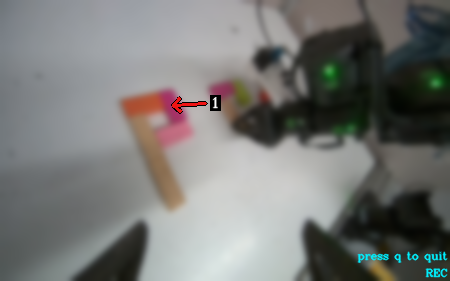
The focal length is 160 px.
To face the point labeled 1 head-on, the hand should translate 0.091 m left and 0.007 m up.
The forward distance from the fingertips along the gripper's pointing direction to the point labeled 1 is 0.218 m.
